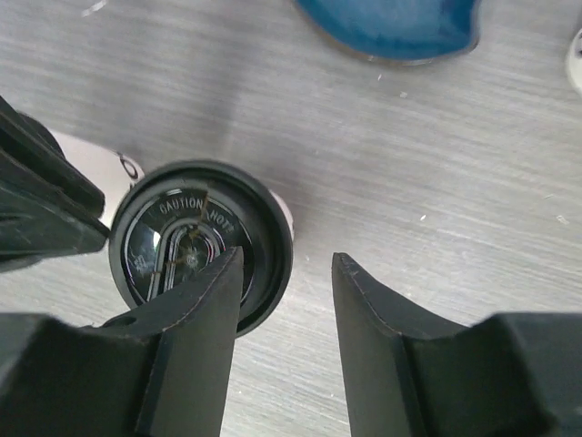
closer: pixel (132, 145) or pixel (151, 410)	pixel (151, 410)
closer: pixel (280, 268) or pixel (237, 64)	pixel (280, 268)
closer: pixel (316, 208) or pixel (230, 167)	pixel (230, 167)
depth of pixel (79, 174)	156 mm
